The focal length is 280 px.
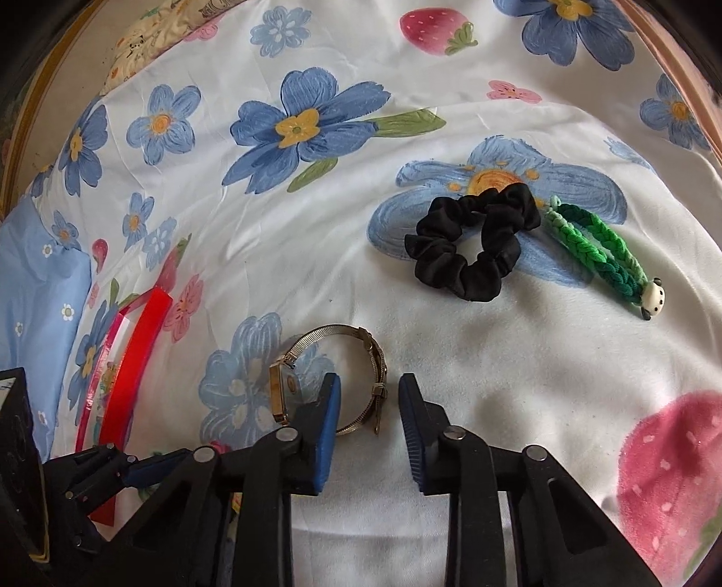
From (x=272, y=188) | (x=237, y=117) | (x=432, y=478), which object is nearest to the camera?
(x=432, y=478)

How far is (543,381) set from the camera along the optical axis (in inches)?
3.81

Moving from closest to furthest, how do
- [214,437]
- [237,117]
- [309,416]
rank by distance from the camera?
[309,416]
[214,437]
[237,117]

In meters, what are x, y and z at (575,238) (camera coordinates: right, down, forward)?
(0.108, -0.037, 0.110)

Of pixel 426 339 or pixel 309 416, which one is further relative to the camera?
pixel 426 339

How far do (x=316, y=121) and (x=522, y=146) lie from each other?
29.0 cm

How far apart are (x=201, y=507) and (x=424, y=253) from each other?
13.4 cm

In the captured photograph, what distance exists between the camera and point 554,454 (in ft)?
0.261

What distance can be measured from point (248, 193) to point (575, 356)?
1.186ft

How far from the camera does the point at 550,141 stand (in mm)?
180

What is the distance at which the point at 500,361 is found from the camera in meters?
0.110

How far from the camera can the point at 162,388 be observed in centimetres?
19.5

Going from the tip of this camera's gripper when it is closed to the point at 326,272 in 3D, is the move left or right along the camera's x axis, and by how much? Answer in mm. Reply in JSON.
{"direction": "left", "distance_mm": 26}

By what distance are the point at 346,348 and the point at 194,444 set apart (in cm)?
12.8

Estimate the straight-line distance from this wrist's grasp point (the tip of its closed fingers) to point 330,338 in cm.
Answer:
3.7

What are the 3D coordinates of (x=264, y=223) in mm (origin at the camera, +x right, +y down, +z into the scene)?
(-96, -81, 242)

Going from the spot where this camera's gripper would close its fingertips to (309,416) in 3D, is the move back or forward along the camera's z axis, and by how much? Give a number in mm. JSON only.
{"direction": "back", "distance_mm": 38}

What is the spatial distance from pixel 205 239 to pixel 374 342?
27.5cm

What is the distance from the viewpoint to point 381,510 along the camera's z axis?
9.4 centimetres

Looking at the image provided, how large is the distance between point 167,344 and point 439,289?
0.850ft

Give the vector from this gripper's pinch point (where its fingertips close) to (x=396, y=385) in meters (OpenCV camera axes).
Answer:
(0.013, -0.001, -0.005)

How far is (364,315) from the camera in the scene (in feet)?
0.488

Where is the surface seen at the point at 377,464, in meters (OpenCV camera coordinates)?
(0.005, 0.067, 0.106)

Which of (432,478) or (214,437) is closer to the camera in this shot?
(432,478)

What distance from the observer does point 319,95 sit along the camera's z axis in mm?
341

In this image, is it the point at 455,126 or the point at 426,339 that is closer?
the point at 426,339

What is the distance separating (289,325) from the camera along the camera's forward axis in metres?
0.168
